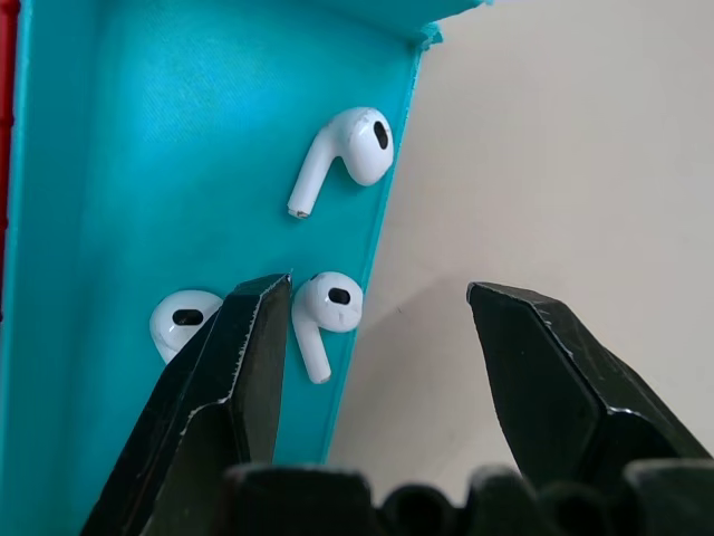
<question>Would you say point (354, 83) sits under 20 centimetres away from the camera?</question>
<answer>yes</answer>
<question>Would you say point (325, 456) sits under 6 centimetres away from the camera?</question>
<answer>no</answer>
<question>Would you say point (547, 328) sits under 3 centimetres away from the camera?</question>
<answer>no</answer>
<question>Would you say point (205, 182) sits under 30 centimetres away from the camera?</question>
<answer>yes</answer>
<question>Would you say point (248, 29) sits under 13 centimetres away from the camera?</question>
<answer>yes</answer>
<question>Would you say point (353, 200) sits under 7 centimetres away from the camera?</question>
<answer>no</answer>
